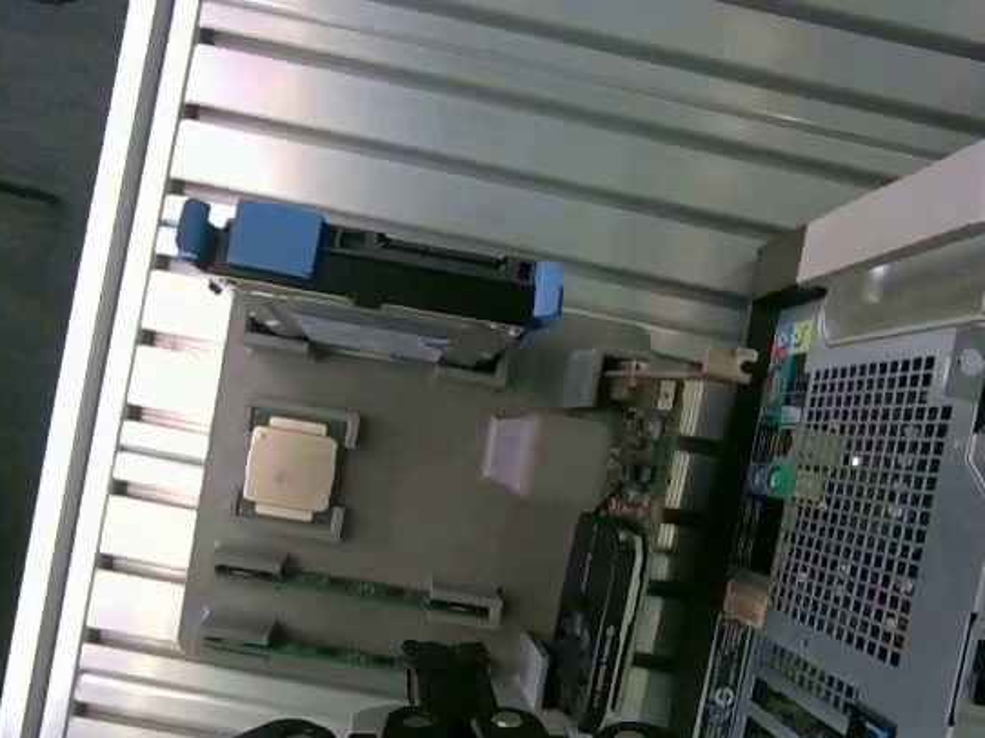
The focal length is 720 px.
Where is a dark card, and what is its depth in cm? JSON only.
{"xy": [598, 593], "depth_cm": 31.1}
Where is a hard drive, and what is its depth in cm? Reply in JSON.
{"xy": [382, 284], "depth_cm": 22.1}
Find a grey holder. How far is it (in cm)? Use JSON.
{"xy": [418, 491], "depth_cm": 37.0}
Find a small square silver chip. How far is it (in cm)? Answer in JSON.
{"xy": [289, 469], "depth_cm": 35.4}
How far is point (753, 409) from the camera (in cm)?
36.5
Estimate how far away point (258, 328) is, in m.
0.335
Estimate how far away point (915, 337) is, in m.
0.264
